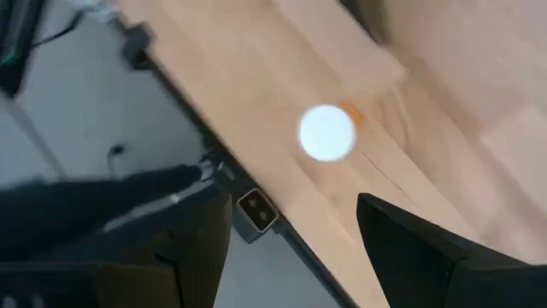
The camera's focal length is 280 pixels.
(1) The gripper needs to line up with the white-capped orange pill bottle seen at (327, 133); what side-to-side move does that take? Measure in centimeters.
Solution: 3.3 centimeters to the right
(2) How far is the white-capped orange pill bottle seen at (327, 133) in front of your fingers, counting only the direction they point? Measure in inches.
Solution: 4.4 inches
